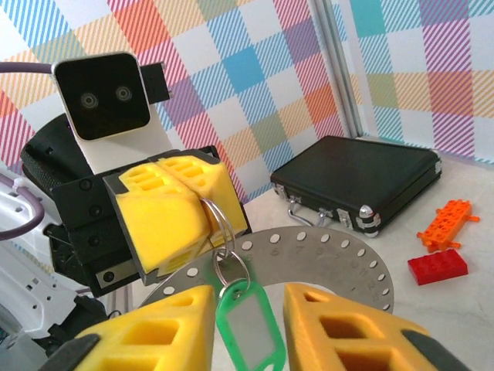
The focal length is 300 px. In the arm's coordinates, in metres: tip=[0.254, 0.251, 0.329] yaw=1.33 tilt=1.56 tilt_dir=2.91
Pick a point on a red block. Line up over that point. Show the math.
Red block: at (438, 265)
Spot straight below the gripper: below the image
Error right in the image ≈ 0.166 m
Error up in the image ≈ 0.250 m
Image right, in the arm's axes = (cos(yaw), sin(yaw)) = (cos(1.33), sin(1.33)) = (0.238, 0.971)
Image up, in the arm's axes = (-sin(yaw), cos(yaw)) = (-0.971, 0.238)
Move = error right · image right + error up · image up = 0.166 · (0.238, 0.971) + 0.250 · (-0.971, 0.238) = (-0.203, 0.221) m
Target = tip + move = (0.254, 0.251) + (-0.203, 0.221) = (0.051, 0.472) m
Distance to move = √((-0.203)² + 0.221²) = 0.300 m
Lined up before moving (within 0.02 m)? 0.300 ≥ 0.02, so no
